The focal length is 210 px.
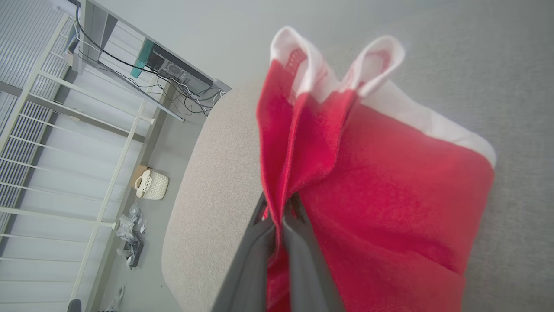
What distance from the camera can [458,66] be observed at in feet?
0.549

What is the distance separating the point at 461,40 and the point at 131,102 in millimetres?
2334

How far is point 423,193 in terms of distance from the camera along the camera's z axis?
140 mm

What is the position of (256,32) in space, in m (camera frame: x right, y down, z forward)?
(-0.062, -0.432, 0.649)

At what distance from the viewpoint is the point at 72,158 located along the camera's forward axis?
1.728 m

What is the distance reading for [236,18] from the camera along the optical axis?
618mm

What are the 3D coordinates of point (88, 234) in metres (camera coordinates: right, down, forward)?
(-1.667, 0.545, 1.832)

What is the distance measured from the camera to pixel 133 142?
1.959 m

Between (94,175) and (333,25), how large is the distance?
2.218 m

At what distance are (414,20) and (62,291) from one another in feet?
9.120

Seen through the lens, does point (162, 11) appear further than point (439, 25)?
Yes

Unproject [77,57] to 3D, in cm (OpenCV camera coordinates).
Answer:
(-105.7, -61.0, 107.4)

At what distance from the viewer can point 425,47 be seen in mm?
197

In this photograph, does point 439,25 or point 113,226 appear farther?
point 113,226

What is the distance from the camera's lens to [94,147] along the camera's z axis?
1809 millimetres

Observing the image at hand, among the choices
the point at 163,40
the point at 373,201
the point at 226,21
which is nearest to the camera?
the point at 373,201

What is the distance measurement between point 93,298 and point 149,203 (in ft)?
3.542

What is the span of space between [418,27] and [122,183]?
235.8cm

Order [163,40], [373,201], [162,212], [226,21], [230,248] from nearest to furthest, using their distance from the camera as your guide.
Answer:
[373,201]
[230,248]
[226,21]
[163,40]
[162,212]

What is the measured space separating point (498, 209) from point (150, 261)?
5.230 ft

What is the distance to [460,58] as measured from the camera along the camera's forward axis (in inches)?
6.64

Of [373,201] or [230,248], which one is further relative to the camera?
[230,248]

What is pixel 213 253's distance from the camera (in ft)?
1.155
